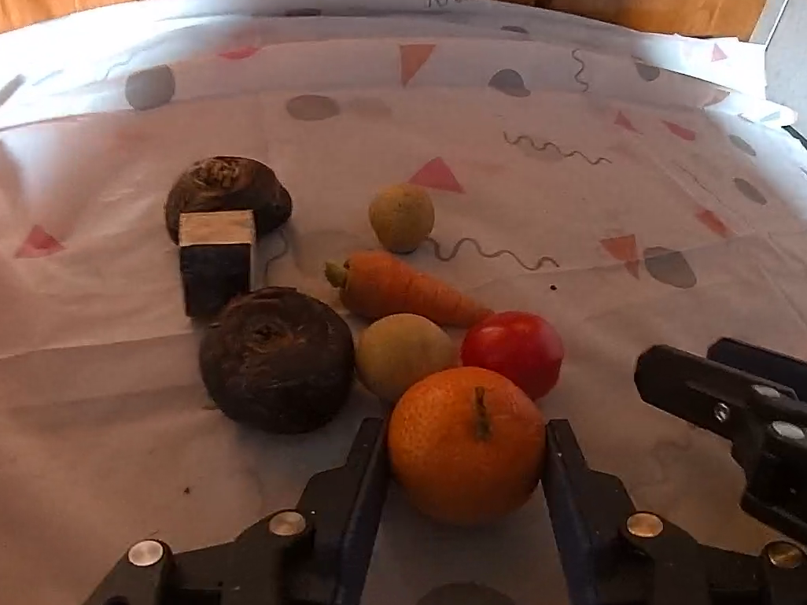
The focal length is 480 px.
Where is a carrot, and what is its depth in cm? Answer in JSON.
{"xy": [413, 291], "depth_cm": 15.6}
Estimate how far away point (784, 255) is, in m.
0.26
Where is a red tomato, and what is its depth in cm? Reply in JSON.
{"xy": [515, 352], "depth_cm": 14.0}
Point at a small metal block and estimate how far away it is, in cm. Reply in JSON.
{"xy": [216, 260], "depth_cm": 12.8}
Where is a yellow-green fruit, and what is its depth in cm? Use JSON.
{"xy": [403, 354], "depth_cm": 13.0}
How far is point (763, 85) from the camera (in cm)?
48.2
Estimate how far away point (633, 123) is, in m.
0.33
